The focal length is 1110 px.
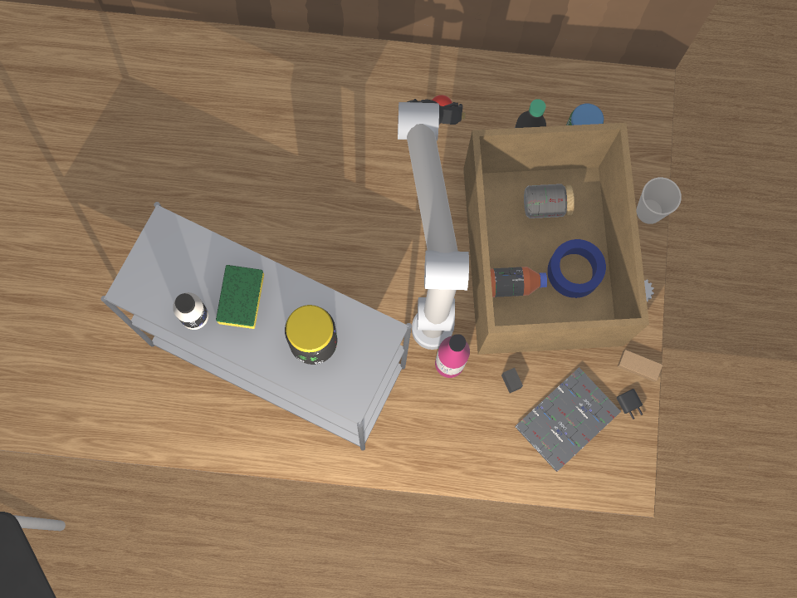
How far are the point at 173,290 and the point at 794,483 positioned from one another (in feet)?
6.448

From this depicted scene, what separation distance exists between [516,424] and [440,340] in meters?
0.228

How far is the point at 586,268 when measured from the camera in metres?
2.310

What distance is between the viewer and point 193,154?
2.352 m

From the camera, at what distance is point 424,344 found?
223.7cm

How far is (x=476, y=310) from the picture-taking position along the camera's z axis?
2.238m

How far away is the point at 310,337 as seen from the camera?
1732 millimetres

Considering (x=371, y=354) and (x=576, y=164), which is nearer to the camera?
(x=371, y=354)

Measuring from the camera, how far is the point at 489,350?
7.334 ft

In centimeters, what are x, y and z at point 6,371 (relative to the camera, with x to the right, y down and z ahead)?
(-79.1, 14.7, 224.1)

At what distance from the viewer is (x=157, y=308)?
1.854 meters

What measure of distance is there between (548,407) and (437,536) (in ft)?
2.980

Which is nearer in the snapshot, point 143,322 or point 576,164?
point 143,322

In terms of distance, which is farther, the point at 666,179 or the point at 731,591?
the point at 731,591

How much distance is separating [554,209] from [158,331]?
83.3cm

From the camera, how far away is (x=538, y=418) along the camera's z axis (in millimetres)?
2225

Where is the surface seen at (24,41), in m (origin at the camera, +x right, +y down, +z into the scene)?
(-0.809, -0.558, 2.403)
